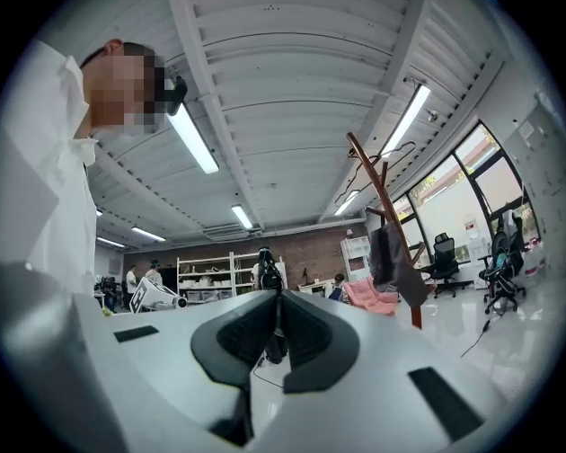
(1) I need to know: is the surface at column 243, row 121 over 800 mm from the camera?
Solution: yes
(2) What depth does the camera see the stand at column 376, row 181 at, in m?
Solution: around 0.434 m
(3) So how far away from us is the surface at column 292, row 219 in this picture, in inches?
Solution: around 175.6 in
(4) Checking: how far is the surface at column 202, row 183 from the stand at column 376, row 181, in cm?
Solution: around 272.8 cm
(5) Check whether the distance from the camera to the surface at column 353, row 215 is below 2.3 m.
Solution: no
